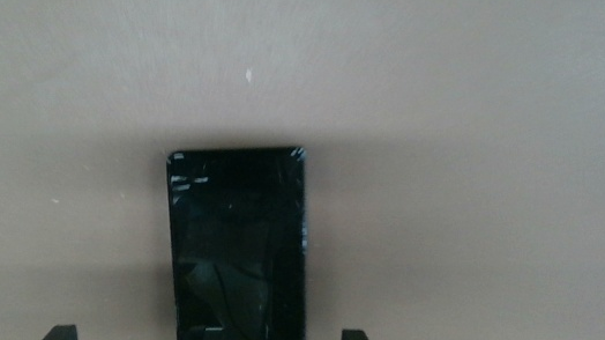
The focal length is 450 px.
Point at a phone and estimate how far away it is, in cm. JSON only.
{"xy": [236, 200], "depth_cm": 22.2}
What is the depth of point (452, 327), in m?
0.251
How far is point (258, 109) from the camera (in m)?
0.230
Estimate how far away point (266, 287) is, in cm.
22.8
